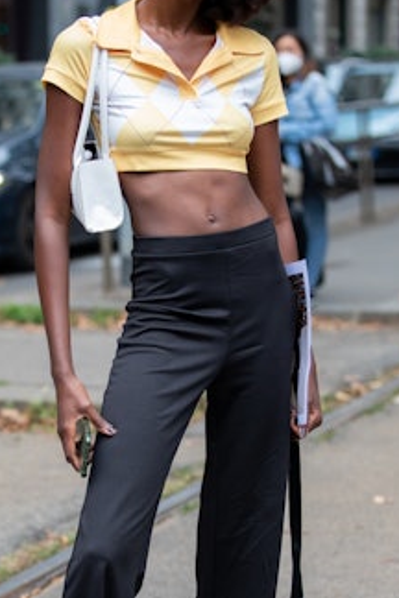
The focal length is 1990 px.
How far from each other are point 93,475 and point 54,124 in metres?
0.65

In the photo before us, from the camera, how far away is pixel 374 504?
22.3 ft

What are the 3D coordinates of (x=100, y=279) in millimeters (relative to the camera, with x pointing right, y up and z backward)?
(-678, 133, -13639)

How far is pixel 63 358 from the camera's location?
362 centimetres

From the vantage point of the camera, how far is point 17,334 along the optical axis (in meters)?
10.6

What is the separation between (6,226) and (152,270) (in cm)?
1148

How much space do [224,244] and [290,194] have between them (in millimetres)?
7534

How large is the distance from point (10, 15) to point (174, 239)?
31412 mm

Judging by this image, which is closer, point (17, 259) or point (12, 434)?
point (12, 434)

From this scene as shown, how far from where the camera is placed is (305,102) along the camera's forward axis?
37.6 feet

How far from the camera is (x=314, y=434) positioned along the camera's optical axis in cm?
801

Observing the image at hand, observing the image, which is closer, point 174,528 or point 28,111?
point 174,528

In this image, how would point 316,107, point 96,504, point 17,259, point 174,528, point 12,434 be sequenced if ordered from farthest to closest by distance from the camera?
point 17,259
point 316,107
point 12,434
point 174,528
point 96,504

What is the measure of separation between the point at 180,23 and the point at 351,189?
8.32 metres

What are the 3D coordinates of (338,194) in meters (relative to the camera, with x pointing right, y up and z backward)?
(0.82, 0.61, -11.72)

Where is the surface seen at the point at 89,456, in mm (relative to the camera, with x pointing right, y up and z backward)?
(-195, -280, -3517)

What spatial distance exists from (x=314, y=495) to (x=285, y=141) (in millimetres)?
4703

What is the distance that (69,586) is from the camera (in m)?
3.43

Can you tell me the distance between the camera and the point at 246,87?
372 cm

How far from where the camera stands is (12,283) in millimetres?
14631

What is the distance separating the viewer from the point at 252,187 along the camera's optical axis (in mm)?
3792

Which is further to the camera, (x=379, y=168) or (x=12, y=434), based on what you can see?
(x=379, y=168)

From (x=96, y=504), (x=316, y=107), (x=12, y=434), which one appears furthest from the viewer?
(x=316, y=107)
